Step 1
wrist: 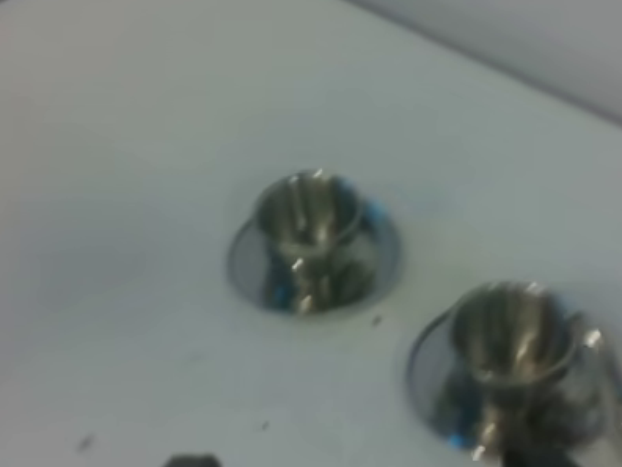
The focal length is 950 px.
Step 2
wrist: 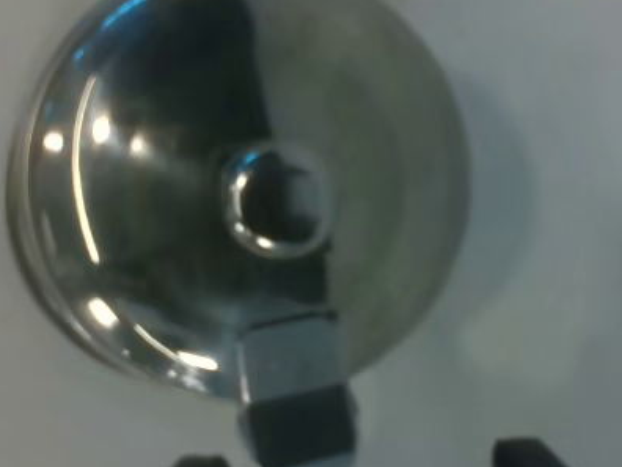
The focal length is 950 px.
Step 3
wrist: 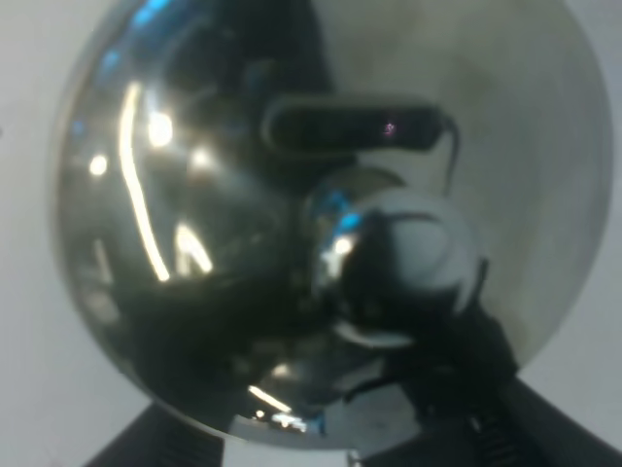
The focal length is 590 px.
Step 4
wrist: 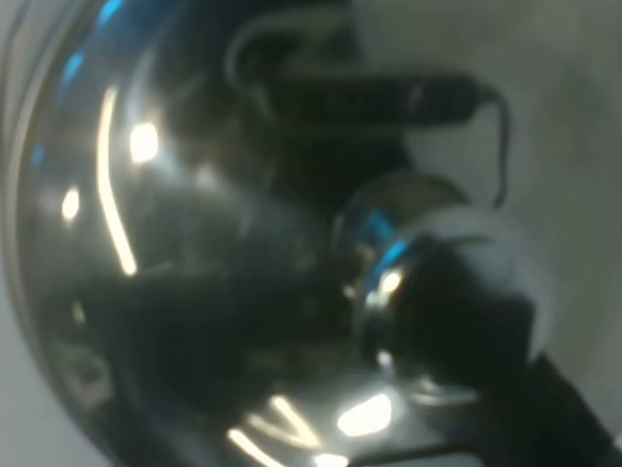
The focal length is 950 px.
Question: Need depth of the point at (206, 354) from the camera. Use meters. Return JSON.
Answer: {"value_m": 0.109}

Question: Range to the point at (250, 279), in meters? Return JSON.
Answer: {"value_m": 0.108}

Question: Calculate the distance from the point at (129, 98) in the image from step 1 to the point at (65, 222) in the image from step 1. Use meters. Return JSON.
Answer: {"value_m": 0.123}

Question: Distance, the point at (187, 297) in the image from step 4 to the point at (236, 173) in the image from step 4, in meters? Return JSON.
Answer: {"value_m": 0.015}

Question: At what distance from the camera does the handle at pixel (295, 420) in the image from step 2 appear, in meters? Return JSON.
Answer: {"value_m": 0.163}

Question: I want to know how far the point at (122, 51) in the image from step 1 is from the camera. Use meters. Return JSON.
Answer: {"value_m": 0.724}

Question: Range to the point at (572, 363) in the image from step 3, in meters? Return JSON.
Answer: {"value_m": 0.208}

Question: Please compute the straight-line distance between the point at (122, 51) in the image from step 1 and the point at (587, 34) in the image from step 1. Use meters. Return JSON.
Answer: {"value_m": 0.337}

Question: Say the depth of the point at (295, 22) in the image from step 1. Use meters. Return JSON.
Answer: {"value_m": 0.726}

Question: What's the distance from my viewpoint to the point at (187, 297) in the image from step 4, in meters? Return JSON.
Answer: {"value_m": 0.108}

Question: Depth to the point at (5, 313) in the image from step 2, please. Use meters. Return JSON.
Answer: {"value_m": 0.258}

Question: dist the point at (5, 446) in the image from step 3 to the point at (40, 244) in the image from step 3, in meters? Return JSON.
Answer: {"value_m": 0.061}

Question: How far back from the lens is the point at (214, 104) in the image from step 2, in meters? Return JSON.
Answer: {"value_m": 0.173}

